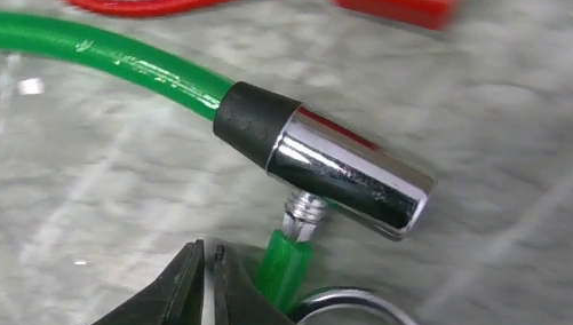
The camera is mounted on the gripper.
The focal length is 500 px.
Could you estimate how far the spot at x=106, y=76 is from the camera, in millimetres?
About 154 mm
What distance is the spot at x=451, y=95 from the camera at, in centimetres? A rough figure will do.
About 14 cm
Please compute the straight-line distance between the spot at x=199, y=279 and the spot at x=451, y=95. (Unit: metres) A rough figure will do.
About 0.08 m
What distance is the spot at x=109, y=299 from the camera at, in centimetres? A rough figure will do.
About 16 cm
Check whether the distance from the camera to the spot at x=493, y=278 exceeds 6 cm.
Yes
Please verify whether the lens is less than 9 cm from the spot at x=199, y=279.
No
